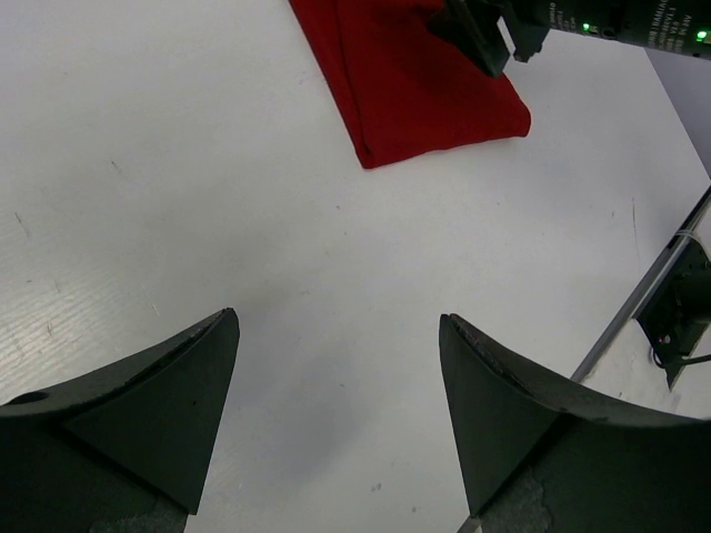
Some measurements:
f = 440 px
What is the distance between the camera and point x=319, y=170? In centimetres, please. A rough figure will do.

Point x=319, y=170 appears at a camera distance of 35 cm.

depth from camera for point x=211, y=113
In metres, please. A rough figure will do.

The depth of point x=211, y=113 is 0.32 m.

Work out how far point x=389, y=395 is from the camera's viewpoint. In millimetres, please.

Point x=389, y=395 appears at a camera distance of 351 mm.

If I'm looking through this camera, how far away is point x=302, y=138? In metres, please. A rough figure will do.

The distance between the lens and point x=302, y=138 is 0.35 m.

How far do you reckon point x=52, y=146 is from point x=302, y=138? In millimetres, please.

The distance separating point x=52, y=146 and point x=302, y=138 is roughly 172 mm.

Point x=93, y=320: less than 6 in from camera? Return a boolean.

false

